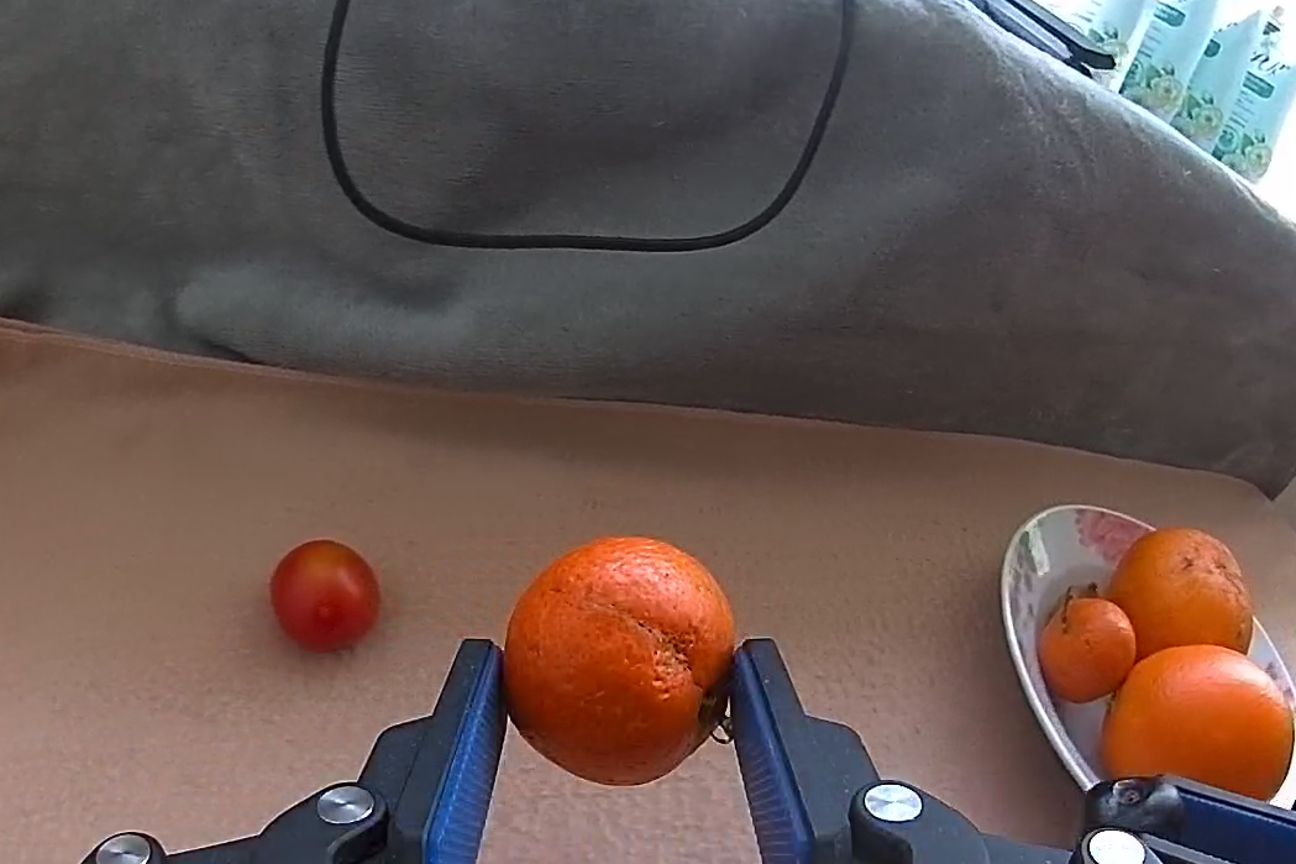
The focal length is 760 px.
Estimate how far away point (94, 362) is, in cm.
23.4
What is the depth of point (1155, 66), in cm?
38.5
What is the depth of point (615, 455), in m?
0.285
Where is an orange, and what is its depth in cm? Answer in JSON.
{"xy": [620, 655], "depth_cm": 10.5}
